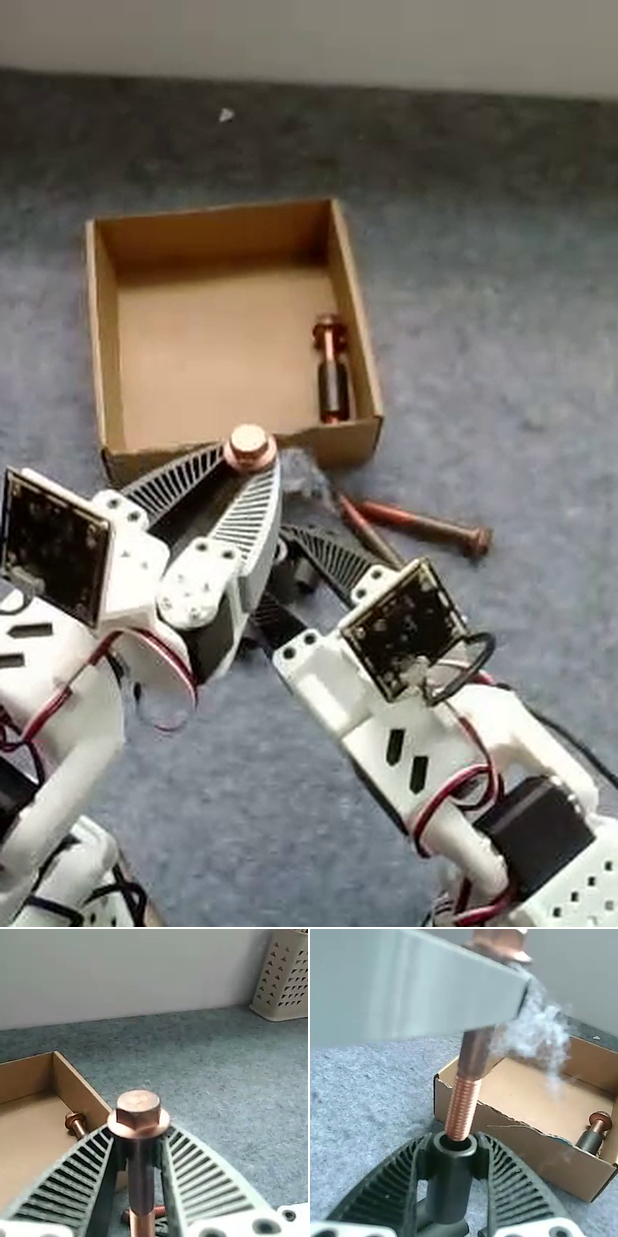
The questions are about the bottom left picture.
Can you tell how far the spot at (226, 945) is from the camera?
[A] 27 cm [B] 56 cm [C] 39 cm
B
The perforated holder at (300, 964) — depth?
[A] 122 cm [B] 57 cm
B
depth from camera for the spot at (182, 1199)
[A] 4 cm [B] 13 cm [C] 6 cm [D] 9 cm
D
